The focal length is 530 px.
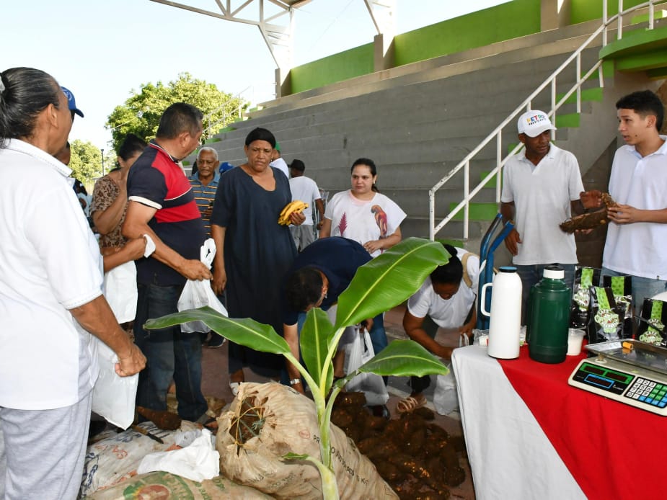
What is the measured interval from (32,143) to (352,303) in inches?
43.4

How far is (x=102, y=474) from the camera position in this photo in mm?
2164

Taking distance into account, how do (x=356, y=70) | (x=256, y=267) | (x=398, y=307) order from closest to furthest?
1. (x=256, y=267)
2. (x=398, y=307)
3. (x=356, y=70)

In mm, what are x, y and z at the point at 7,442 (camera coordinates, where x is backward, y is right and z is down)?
(-1566, -973, 573)

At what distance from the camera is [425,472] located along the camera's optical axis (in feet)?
8.14

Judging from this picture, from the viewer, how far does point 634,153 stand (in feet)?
10.2

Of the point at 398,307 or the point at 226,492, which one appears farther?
the point at 398,307

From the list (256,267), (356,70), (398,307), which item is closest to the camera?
(256,267)

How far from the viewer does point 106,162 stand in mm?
56128

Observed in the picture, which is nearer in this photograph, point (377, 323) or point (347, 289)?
point (347, 289)

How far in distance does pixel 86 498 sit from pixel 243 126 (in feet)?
43.3

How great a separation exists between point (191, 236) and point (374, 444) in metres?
1.41

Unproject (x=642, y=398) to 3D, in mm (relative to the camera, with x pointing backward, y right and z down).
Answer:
(-1529, 891, 429)

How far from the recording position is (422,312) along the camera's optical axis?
3.16m

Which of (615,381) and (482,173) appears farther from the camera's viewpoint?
(482,173)

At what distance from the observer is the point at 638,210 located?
2.86 m

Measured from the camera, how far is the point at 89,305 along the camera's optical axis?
5.07ft

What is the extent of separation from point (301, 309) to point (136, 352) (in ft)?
3.21

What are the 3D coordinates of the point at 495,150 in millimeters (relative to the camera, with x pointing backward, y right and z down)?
(-6765, 2065, -1278)

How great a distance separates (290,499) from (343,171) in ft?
23.9

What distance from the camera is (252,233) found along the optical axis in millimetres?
3302

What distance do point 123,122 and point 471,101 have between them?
92.2ft

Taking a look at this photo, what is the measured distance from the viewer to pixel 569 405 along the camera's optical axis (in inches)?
66.0
